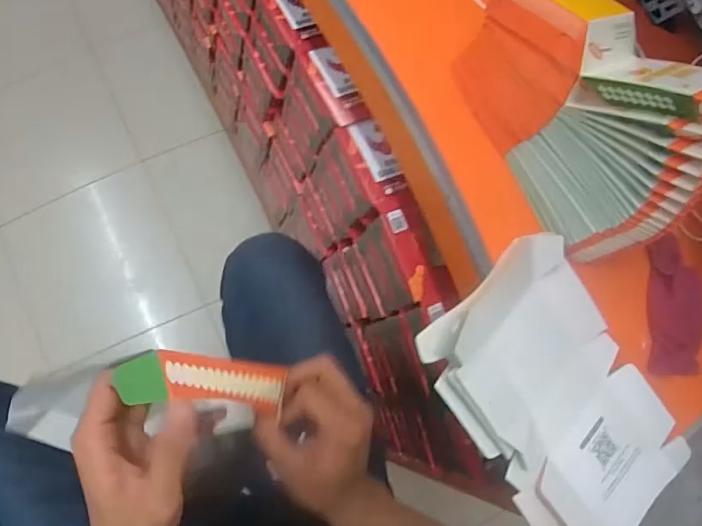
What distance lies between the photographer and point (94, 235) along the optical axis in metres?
1.20

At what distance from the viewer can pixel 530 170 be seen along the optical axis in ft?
1.65

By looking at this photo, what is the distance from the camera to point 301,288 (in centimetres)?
61.4

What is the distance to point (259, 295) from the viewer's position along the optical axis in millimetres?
587

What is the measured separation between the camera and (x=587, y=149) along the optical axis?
43.4 cm

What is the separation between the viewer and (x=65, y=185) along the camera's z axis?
1.17 m

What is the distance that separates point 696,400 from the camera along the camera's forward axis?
0.68 m

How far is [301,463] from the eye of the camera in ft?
1.17

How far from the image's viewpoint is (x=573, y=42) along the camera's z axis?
38.6 cm
